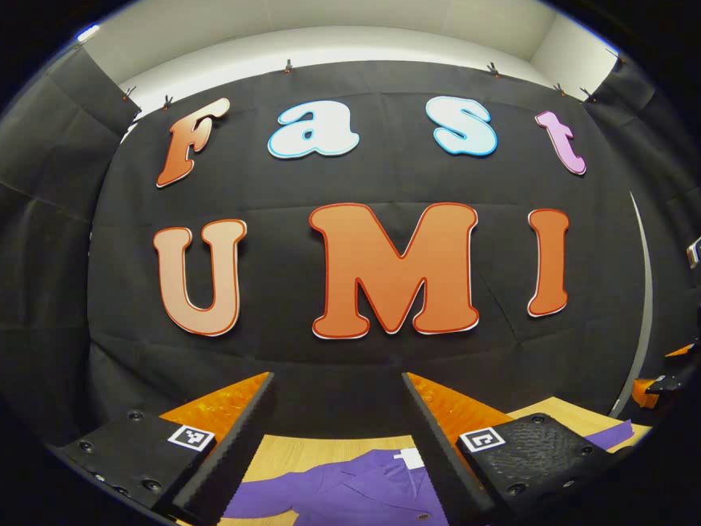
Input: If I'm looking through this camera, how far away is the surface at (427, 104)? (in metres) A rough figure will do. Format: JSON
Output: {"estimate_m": 0.60}
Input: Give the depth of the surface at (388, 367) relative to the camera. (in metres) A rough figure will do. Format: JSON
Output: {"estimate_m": 0.55}
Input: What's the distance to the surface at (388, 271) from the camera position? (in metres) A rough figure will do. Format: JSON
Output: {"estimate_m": 0.54}
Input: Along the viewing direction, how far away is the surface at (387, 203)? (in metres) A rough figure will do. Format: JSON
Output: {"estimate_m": 0.56}
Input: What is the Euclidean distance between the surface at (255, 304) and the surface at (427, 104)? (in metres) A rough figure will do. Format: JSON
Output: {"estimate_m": 0.79}
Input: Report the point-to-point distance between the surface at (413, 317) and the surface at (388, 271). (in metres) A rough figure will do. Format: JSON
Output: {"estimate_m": 0.13}
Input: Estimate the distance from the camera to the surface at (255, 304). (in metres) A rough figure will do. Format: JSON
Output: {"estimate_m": 0.56}
